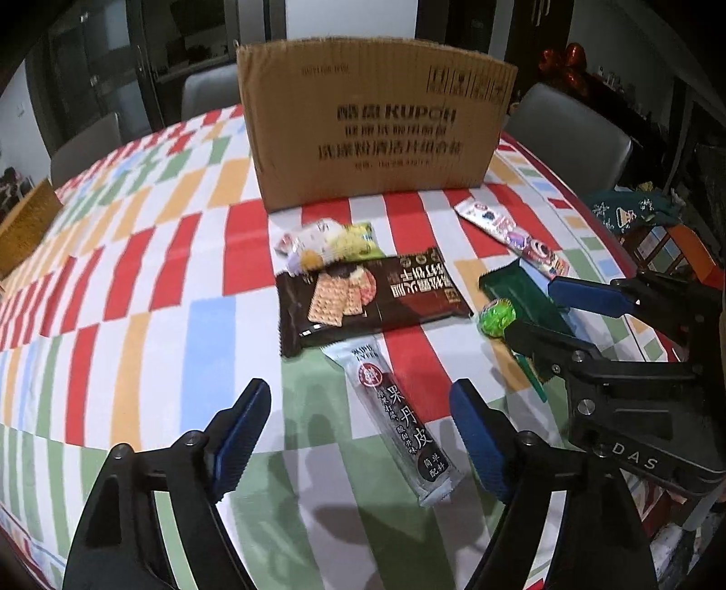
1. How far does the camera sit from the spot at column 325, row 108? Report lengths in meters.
about 0.16 meters
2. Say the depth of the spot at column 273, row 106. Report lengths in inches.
about 6 inches
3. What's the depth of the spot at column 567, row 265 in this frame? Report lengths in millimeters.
about 211 millimeters
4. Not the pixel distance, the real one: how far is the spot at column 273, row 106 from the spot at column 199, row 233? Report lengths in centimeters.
about 14 centimeters
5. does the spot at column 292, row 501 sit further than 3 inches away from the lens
yes
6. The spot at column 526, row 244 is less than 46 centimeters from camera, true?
yes
